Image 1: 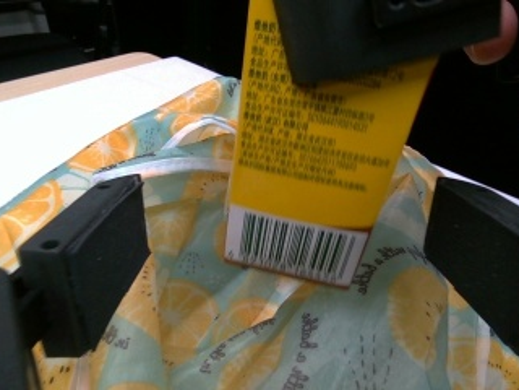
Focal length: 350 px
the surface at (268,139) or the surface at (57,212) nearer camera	The surface at (268,139).
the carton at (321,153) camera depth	8.3 centimeters.
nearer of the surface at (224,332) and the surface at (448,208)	The surface at (448,208).
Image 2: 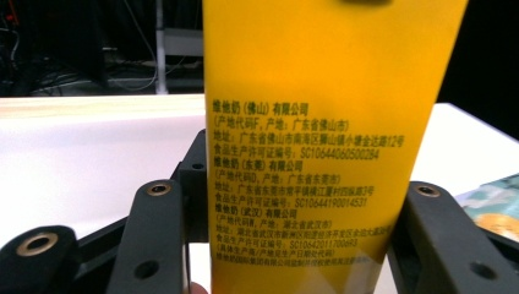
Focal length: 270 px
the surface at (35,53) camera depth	137.9 centimeters.
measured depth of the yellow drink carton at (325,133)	5.8 centimeters.
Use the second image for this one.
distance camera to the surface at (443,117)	44.3 centimeters.
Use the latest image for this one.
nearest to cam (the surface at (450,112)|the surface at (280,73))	The surface at (280,73).
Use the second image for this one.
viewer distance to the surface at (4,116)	25.6 centimeters.
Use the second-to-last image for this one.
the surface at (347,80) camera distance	7.6 centimeters.
